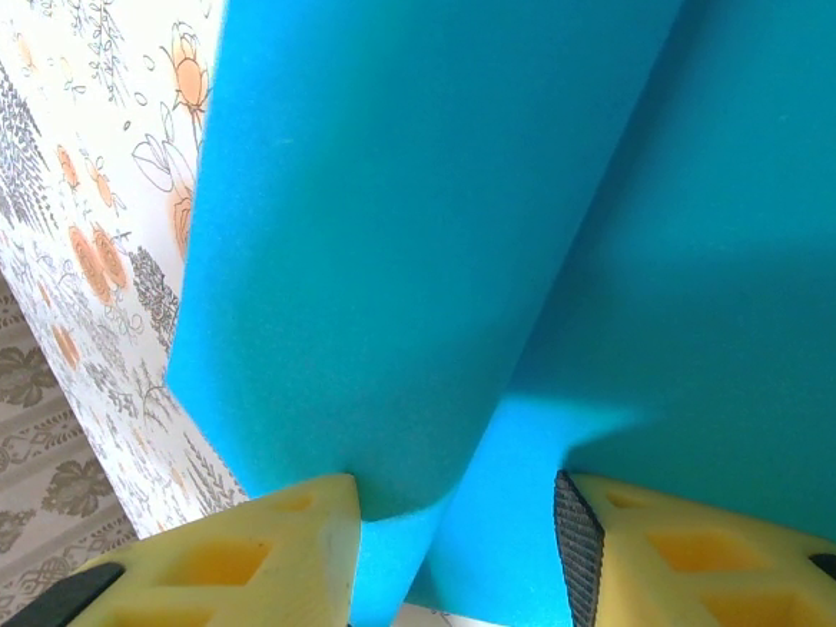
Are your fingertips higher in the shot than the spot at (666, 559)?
yes
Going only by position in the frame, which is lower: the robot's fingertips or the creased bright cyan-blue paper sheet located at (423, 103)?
the robot's fingertips
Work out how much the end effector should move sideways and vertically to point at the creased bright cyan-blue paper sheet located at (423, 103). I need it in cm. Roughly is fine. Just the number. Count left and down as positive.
1, -6
